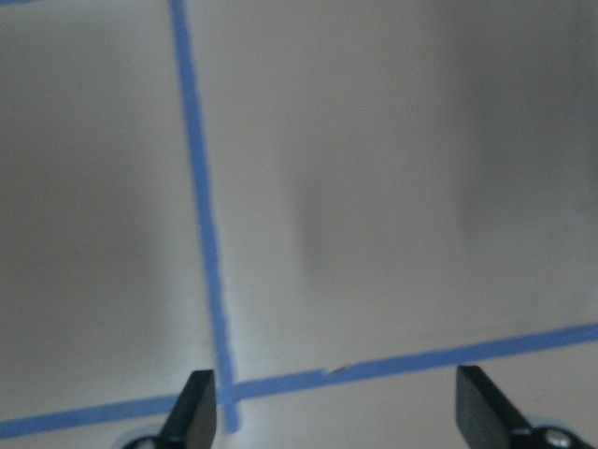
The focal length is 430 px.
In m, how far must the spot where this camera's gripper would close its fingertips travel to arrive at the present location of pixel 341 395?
0.096

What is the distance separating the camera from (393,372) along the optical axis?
0.810 ft

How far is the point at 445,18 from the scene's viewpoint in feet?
0.804

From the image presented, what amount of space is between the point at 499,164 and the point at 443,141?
34mm

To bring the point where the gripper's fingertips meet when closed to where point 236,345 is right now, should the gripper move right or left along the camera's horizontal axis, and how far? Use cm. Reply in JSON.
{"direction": "left", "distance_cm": 4.8}

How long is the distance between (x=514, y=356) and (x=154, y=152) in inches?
9.25

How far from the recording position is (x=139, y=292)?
246 mm

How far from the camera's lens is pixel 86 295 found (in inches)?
9.68

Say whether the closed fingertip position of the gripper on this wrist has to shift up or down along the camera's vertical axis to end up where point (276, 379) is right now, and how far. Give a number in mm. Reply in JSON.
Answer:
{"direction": "down", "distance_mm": 30}

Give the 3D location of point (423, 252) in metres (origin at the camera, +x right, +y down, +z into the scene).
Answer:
(0.070, 0.016, 0.247)

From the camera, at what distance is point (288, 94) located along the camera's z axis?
24.5 cm

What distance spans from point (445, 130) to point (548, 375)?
0.498 ft

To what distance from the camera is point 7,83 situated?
244 mm

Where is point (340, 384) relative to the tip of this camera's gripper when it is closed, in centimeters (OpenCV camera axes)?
(1.1, 3.3, 8.7)

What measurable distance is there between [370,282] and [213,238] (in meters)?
0.092

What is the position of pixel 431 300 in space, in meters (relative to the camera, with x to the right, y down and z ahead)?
(0.074, 0.043, 0.247)

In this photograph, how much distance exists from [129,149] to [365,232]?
0.464ft

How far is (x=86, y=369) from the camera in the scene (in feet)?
0.808

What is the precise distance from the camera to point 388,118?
245 mm

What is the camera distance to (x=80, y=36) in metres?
0.244

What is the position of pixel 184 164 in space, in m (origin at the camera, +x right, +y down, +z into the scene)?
(-0.066, -0.034, 0.245)

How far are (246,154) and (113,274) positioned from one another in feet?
0.332
